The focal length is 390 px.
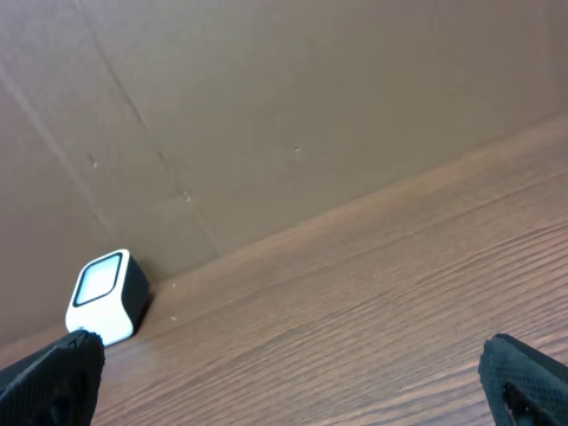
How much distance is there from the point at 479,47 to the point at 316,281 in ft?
1.407

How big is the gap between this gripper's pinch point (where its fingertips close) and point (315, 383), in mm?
270

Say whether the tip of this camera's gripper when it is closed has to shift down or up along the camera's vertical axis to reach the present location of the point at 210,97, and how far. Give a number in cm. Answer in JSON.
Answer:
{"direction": "up", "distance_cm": 20.6}

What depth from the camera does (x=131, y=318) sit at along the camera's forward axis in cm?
55.2

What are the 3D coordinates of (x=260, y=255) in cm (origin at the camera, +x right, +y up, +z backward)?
(-3.5, -6.6, -61.0)

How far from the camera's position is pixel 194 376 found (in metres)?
0.416

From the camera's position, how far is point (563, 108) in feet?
1.975

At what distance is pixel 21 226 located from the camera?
0.641 metres

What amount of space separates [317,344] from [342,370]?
0.152ft

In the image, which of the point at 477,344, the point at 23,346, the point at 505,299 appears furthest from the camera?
the point at 23,346

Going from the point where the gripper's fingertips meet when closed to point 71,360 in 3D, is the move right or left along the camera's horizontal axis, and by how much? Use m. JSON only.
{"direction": "left", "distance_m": 0.050}

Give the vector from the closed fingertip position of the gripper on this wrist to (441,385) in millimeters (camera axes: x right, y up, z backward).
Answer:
(116, -96, -189)

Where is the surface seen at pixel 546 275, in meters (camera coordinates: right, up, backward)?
(0.235, -0.056, -0.331)

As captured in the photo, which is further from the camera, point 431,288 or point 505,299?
point 431,288

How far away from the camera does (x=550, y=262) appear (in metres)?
0.342

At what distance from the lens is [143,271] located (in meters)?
0.680

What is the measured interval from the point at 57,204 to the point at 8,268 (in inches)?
6.09

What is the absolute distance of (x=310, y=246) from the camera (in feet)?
1.853

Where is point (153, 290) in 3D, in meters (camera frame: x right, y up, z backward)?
(-0.222, -0.132, -0.666)

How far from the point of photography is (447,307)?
0.350 m

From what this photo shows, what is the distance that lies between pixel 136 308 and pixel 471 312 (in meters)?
0.461

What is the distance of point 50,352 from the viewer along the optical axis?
3.12 inches

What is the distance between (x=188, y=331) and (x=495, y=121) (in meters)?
0.565

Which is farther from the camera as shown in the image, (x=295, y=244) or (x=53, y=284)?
(x=53, y=284)

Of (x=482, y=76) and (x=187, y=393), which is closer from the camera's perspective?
(x=187, y=393)

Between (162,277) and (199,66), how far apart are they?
14.21 inches

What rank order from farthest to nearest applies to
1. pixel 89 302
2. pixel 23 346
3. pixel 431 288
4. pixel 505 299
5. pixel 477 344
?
pixel 23 346 > pixel 89 302 > pixel 431 288 > pixel 505 299 > pixel 477 344
